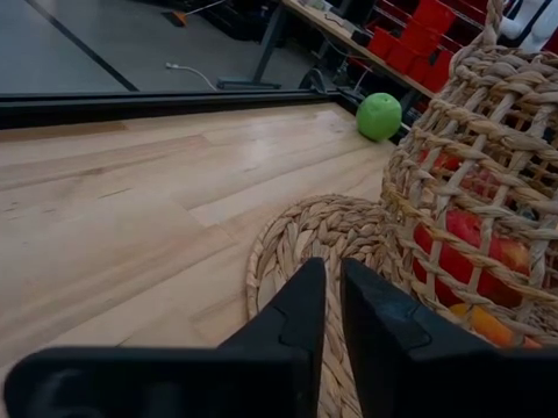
The estimated depth of the spot at (292, 214) from the camera is 0.366 m.
Seen from the camera, the green apple at pixel (379, 114) lies at a depth of 0.651 m.
Measured from the camera, the farther of the spot at (464, 217) and the spot at (408, 156) is the spot at (408, 156).
